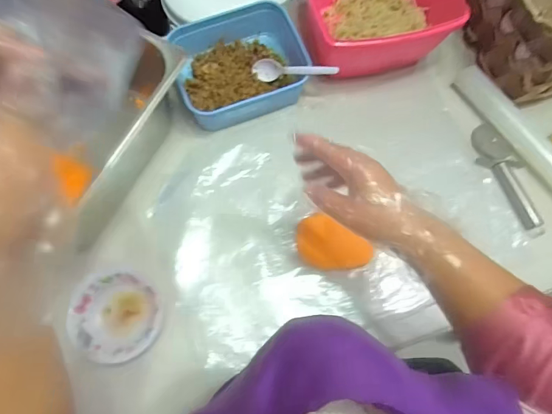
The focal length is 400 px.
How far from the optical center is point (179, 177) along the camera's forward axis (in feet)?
1.98

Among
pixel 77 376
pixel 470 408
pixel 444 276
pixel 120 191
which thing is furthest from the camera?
pixel 120 191

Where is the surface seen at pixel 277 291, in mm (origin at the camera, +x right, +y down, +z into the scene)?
(0, 118, 556)

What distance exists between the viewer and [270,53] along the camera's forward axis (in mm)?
667

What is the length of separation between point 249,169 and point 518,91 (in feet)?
1.37

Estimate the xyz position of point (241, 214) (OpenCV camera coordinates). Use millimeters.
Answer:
(-54, 12, 598)

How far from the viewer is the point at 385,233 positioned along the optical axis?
0.36 metres

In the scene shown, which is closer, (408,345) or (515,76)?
(408,345)

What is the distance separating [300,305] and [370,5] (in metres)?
0.51

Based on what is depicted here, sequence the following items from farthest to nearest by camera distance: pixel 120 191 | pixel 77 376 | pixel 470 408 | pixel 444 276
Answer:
pixel 120 191, pixel 77 376, pixel 444 276, pixel 470 408

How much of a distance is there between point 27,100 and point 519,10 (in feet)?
2.09

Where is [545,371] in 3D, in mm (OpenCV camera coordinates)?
(195, 120, 299)

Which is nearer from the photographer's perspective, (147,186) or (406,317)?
(406,317)

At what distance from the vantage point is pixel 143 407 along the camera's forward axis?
503 millimetres

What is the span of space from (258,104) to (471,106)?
1.109 ft

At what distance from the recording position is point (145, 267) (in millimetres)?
566

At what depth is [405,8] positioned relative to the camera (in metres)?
0.66

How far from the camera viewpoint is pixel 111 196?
55.2cm

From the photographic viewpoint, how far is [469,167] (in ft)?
2.02

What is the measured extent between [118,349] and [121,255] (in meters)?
0.13

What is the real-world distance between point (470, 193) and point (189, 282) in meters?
0.43

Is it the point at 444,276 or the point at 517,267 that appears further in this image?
the point at 517,267

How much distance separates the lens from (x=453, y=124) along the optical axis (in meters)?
0.64
